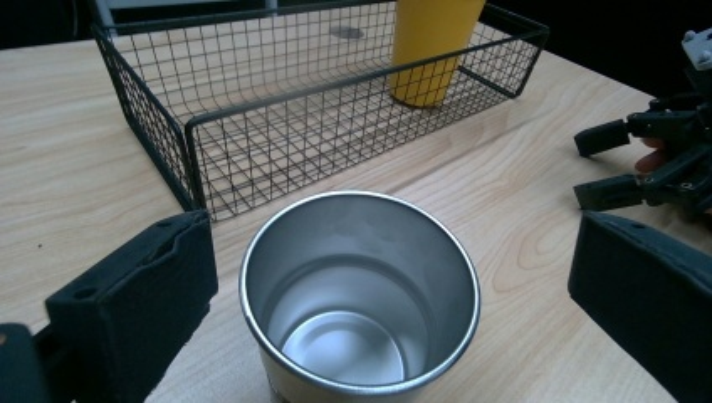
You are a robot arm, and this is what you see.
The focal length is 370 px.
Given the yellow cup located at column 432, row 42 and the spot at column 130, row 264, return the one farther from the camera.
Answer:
the yellow cup located at column 432, row 42
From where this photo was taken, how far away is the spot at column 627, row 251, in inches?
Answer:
2.7 inches
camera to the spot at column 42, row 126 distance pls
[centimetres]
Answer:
28.1 centimetres
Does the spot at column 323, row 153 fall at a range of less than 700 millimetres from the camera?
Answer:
yes
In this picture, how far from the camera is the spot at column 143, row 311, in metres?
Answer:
0.062 metres
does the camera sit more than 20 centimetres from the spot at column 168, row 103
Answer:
yes
